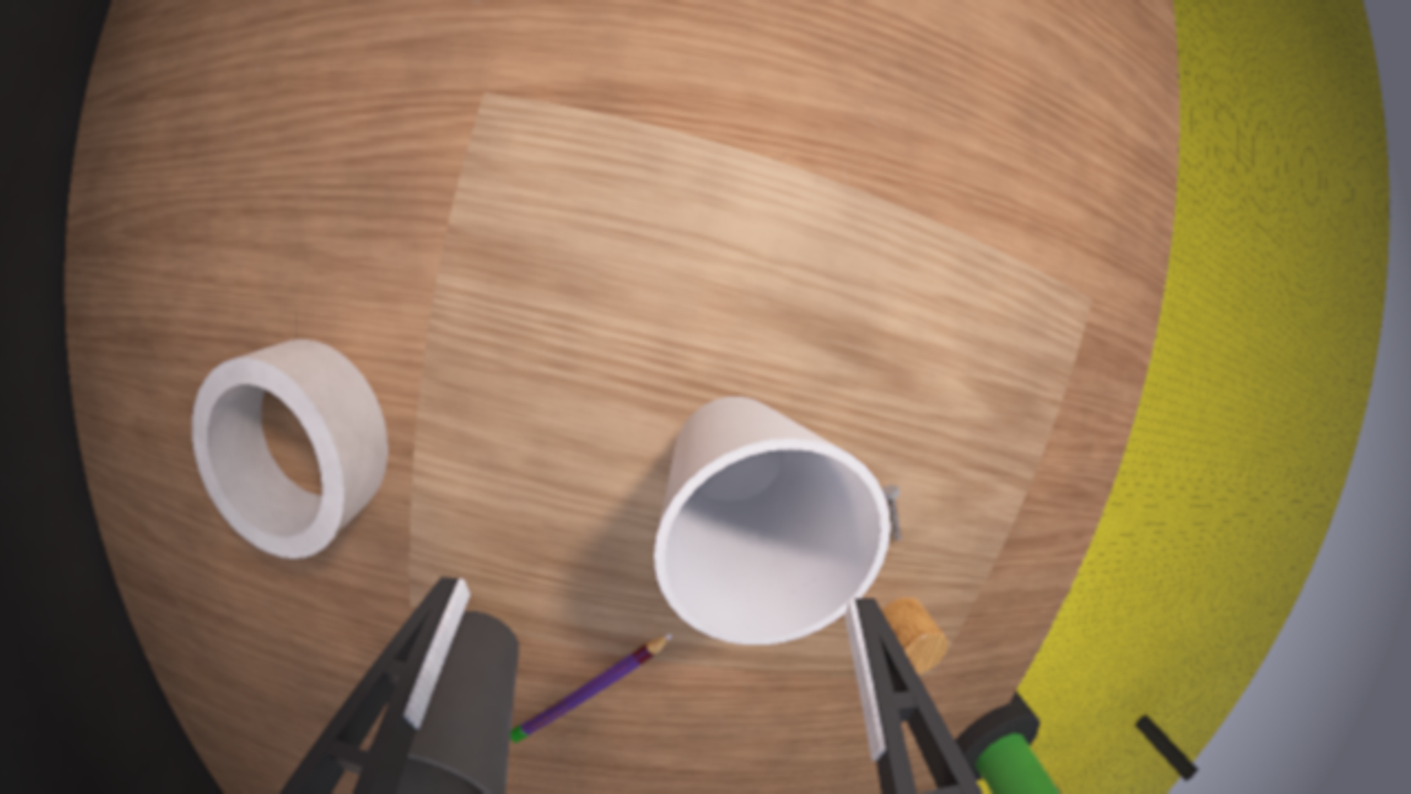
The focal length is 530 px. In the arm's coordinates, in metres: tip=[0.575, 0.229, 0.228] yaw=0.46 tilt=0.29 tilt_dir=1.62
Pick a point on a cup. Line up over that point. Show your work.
Cup: pixel (766, 526)
Going straight down, the gripper lands at: (645, 406)
Gap right in the image ≈ 0.054 m
Gap up in the image ≈ -0.048 m
Image right, in the arm's axes = (cos(yaw), sin(yaw)) = (cos(0.46), sin(0.46)) = (0.896, 0.444)
Image up, in the arm's axes = (-sin(yaw), cos(yaw)) = (-0.444, 0.896)
Move = gap right × image right + gap up × image up = 0.054 × (0.896, 0.444) + (-0.048) × (-0.444, 0.896) = (0.070, -0.019) m
Target = tip + move = (0.575, 0.229) + (0.070, -0.019) = (0.645, 0.210) m
Distance to move = √(0.070² + (-0.019)²) = 0.073 m
Already lined up (within 0.02 m)? 0.073 ≥ 0.02, so no
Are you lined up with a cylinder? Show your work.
Cylinder: pixel (916, 634)
Going straight down, the gripper lands at: (645, 406)
Gap right in the image ≈ 0.146 m
Gap up in the image ≈ -0.124 m
Image right, in the arm's axes = (cos(yaw), sin(yaw)) = (cos(0.46), sin(0.46)) = (0.896, 0.444)
Image up, in the arm's axes = (-sin(yaw), cos(yaw)) = (-0.444, 0.896)
Move = gap right × image right + gap up × image up = 0.146 × (0.896, 0.444) + (-0.124) × (-0.444, 0.896) = (0.186, -0.046) m
Target = tip + move = (0.575, 0.229) + (0.186, -0.046) = (0.761, 0.183) m
Distance to move = √(0.186² + (-0.046)²) = 0.192 m
Lined up (within 0.02 m)? 0.192 ≥ 0.02, so no
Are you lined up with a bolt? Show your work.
Bolt: pixel (894, 508)
Going straight down, the gripper lands at: (645, 406)
Gap right in the image ≈ 0.130 m
Gap up in the image ≈ -0.055 m
Image right, in the arm's axes = (cos(yaw), sin(yaw)) = (cos(0.46), sin(0.46)) = (0.896, 0.444)
Image up, in the arm's axes = (-sin(yaw), cos(yaw)) = (-0.444, 0.896)
Move = gap right × image right + gap up × image up = 0.130 × (0.896, 0.444) + (-0.055) × (-0.444, 0.896) = (0.141, 0.008) m
Target = tip + move = (0.575, 0.229) + (0.141, 0.008) = (0.716, 0.237) m
Distance to move = √(0.141² + 0.008²) = 0.141 m
Lined up (within 0.02 m)? 0.141 ≥ 0.02, so no
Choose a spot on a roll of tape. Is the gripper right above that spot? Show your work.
Roll of tape: pixel (248, 455)
Going straight down, the gripper lands at: (645, 406)
Gap right in the image ≈ -0.220 m
Gap up in the image ≈ -0.023 m
Image right, in the arm's axes = (cos(yaw), sin(yaw)) = (cos(0.46), sin(0.46)) = (0.896, 0.444)
Image up, in the arm's axes = (-sin(yaw), cos(yaw)) = (-0.444, 0.896)
Move = gap right × image right + gap up × image up = -0.220 × (0.896, 0.444) + (-0.023) × (-0.444, 0.896) = (-0.187, -0.118) m
Target = tip + move = (0.575, 0.229) + (-0.187, -0.118) = (0.388, 0.111) m
Distance to move = √((-0.187)² + (-0.118)²) = 0.221 m
Lined up (within 0.02 m)? 0.221 ≥ 0.02, so no
